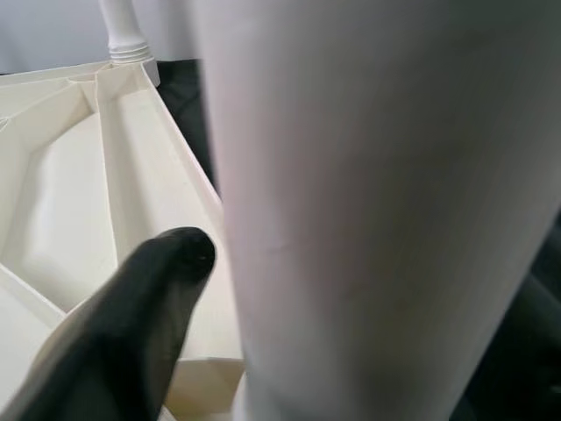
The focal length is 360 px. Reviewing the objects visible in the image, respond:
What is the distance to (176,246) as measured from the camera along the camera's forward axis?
82 mm

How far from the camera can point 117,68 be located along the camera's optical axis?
0.407 meters

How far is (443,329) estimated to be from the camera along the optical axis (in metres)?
0.053

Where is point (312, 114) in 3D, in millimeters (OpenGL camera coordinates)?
(4, 12, -49)

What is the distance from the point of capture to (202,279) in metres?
0.093

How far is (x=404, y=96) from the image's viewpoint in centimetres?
4.2

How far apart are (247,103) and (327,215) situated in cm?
2.7

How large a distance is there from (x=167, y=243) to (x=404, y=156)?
5.8 cm

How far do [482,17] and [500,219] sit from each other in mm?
28

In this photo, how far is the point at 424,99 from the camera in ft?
0.137

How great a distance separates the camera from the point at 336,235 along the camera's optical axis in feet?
0.163

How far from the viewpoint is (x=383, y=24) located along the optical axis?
0.136 feet

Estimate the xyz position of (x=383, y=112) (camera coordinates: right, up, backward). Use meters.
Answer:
(0.013, 0.011, -0.043)

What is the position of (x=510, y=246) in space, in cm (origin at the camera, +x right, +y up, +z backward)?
(3.7, -0.7, -5.6)

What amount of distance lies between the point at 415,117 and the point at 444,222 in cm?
1.5

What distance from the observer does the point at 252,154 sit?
64mm
